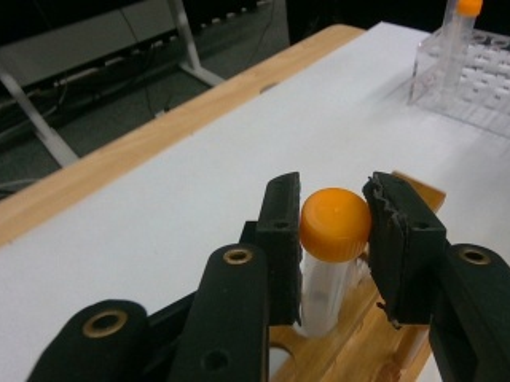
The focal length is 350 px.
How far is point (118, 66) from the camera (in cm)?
191.6
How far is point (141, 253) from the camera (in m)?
0.290
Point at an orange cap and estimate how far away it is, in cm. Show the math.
Pixel: (333, 215)
Opposite edges: (335, 188), (335, 261)
Span in the image = 261 - 188 = 73 px
Actual span ≈ 1.9 cm
Depth = focal length * actual span / span in the image = 350 * 1.9 / 73 = 9.1 cm
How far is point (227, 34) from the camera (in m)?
2.138
